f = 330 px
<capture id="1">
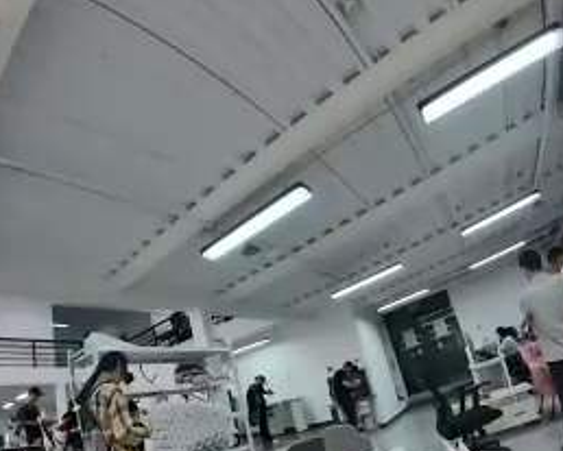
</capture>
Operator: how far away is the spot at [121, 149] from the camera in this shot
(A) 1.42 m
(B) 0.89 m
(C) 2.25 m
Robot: C
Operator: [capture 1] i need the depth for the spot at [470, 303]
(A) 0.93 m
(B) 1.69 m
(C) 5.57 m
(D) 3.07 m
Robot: C
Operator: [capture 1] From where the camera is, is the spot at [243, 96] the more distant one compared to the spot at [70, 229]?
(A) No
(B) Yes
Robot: A
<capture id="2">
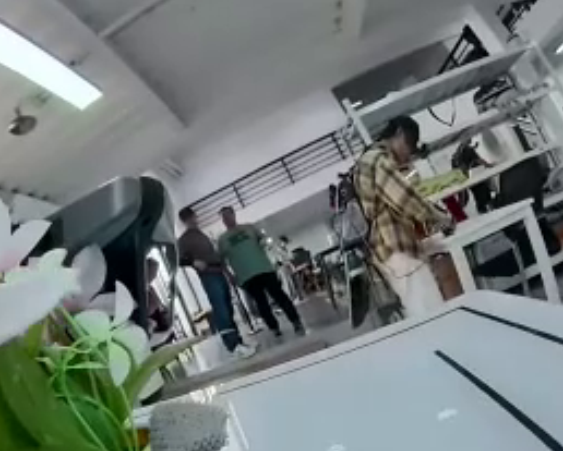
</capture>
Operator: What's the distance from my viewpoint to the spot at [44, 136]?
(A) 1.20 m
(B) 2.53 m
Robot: B
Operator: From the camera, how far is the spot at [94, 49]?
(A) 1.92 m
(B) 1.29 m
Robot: A
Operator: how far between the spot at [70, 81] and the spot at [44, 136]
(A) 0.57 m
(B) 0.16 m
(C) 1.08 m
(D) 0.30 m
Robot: C
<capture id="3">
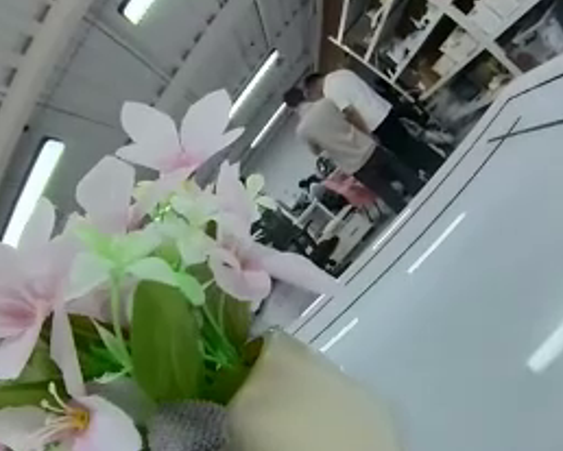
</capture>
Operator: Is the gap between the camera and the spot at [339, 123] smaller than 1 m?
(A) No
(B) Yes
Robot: A
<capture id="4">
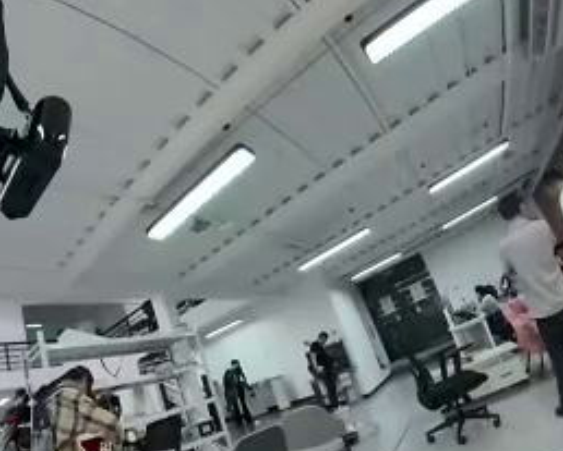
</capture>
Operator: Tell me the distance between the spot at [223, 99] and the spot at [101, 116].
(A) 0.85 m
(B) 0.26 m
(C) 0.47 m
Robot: A
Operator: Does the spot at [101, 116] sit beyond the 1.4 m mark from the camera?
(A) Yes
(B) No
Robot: A
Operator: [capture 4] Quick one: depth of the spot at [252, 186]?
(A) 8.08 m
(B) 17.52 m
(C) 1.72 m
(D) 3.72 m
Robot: D
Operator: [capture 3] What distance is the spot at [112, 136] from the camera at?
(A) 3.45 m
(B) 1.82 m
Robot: A
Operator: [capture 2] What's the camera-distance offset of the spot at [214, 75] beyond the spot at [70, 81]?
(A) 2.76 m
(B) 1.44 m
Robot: B
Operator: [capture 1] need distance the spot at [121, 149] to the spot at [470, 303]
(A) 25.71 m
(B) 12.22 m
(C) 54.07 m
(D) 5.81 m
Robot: D
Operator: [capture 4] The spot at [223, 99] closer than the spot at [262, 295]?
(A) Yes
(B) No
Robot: A
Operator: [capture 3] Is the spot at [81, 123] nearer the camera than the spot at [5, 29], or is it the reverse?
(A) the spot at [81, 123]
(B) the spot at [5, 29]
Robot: B
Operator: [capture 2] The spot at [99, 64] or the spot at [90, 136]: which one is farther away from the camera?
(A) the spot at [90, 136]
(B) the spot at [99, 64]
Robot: A
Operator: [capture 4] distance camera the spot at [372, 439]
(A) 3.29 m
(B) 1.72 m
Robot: A
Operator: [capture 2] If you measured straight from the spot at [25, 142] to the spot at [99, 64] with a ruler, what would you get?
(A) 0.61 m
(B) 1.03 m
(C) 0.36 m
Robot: B
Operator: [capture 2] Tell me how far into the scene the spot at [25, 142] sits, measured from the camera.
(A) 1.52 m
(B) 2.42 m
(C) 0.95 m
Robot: B
